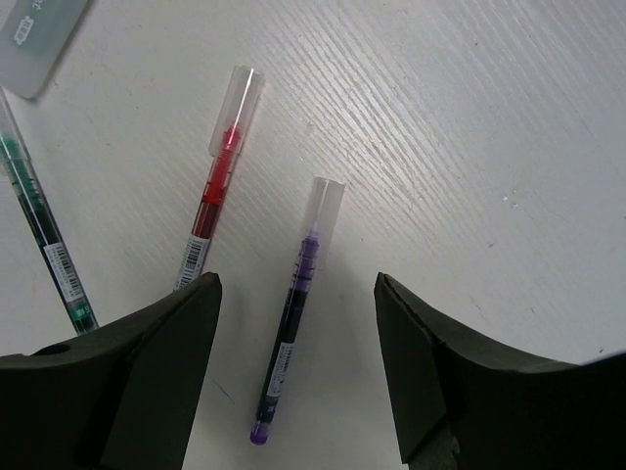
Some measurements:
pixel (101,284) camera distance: 7.8 inches
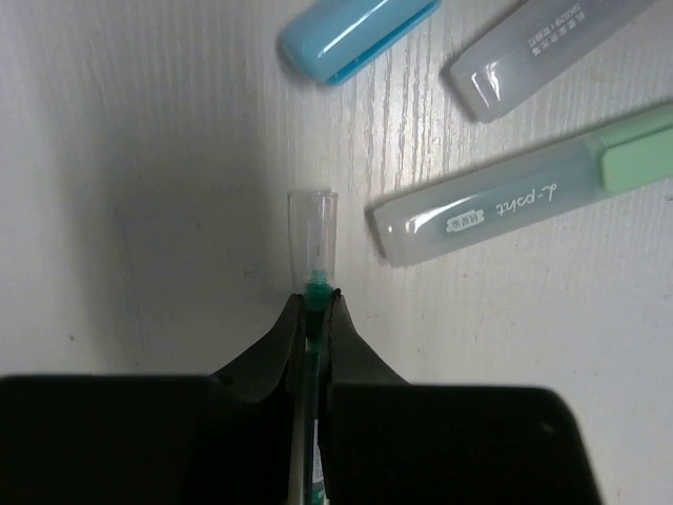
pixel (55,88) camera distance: 4.9 inches
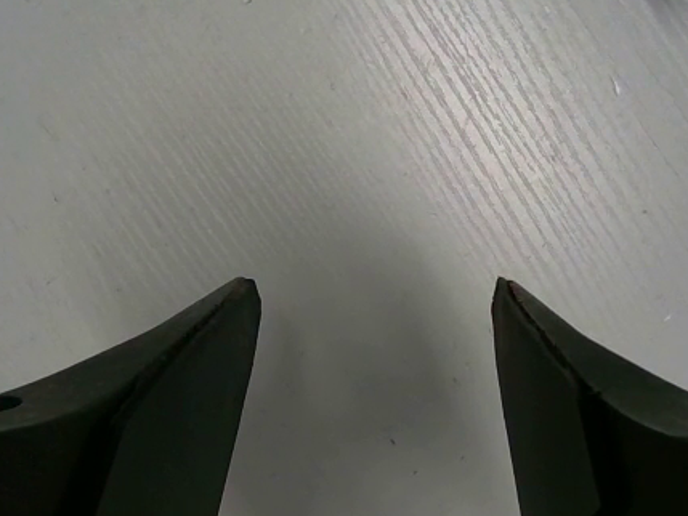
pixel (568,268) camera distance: 8.4 inches
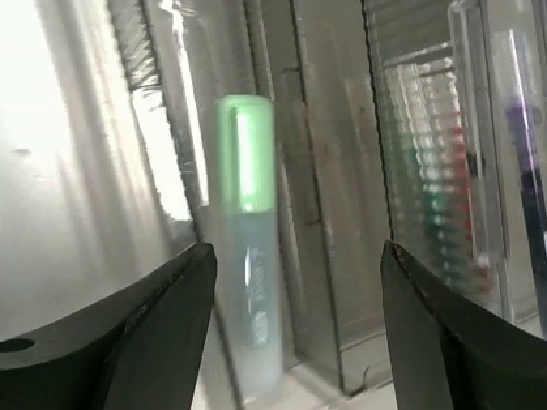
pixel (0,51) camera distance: 8.9 inches
